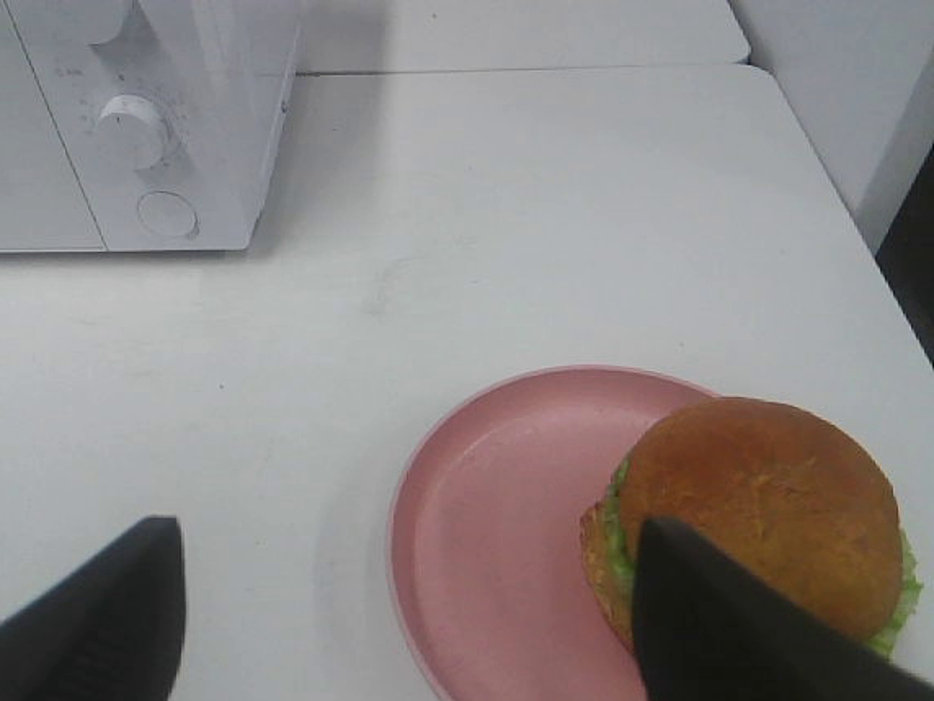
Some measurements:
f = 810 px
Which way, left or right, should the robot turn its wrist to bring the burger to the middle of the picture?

right

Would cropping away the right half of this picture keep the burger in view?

no

